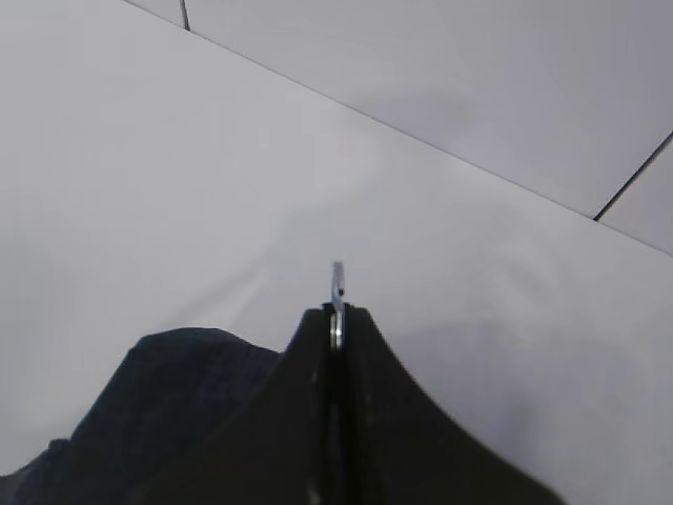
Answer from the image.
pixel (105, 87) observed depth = 43.8 centimeters
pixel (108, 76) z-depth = 44.6 centimeters
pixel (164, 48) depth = 46.8 centimeters
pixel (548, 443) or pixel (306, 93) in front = pixel (548, 443)
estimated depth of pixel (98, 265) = 35.3 centimeters
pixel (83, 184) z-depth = 38.5 centimeters
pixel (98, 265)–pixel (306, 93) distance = 22.2 centimeters
